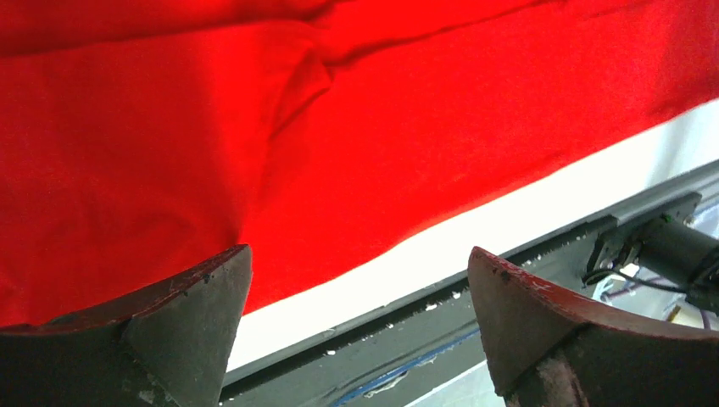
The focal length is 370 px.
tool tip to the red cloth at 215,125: 7.9 cm.
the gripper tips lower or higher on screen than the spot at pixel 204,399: Higher.
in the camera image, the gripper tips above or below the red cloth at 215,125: Below.
